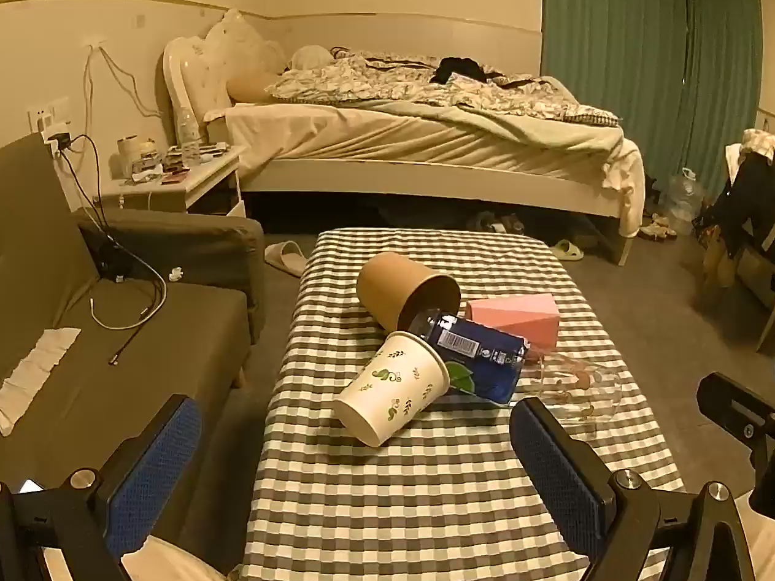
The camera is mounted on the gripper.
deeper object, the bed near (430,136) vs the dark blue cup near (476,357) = the bed
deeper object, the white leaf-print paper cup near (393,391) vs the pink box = the pink box
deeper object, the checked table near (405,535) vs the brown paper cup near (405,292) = the brown paper cup
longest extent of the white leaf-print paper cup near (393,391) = 9.6 cm
